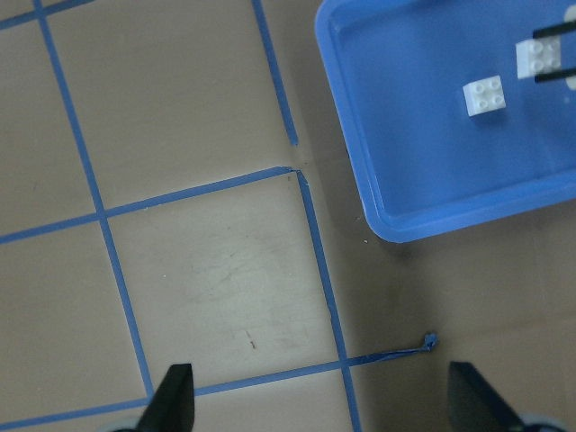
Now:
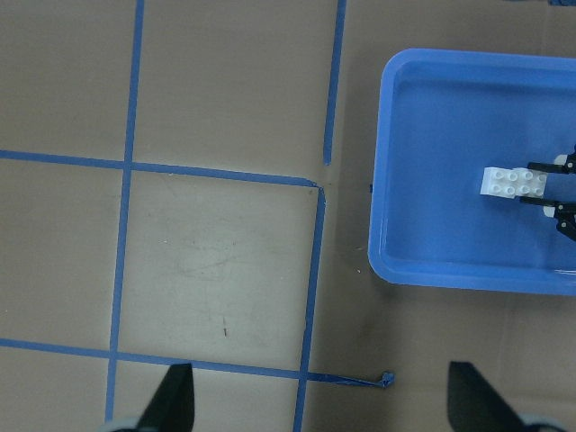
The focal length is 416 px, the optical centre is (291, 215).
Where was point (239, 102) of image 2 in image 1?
[186, 112]
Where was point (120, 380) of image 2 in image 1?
hidden
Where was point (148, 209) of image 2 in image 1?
[137, 250]
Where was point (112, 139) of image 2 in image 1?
[78, 193]
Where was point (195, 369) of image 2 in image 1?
[236, 388]
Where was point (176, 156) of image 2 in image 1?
[144, 188]
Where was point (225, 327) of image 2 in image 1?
[251, 339]
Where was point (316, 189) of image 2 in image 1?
[293, 173]
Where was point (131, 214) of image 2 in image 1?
[122, 260]
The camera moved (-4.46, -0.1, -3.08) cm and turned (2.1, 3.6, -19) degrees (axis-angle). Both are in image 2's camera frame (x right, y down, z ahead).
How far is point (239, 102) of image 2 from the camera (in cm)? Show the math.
In image 1: (186, 112)
Lens distortion: small
With the camera's turn undone = (186, 112) rotated by (-2.1, -3.6, 19) degrees = (197, 93)
Parallax in x = 197 - 239 = -42 px
Pixels from centre = 197 - 291 = -94 px
Depth = (focal length * move right - pixels from centre * move ahead) / parallax = (416 * (-4.46) - (-94) * (-3.08)) / (-42) = (-1855.36 - 289.52) / (-42) = -2144.88 / (-42) = 51.1 cm
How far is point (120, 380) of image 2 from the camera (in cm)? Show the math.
In image 1: hidden, so can't triangulate
Depth: about 52.7 cm
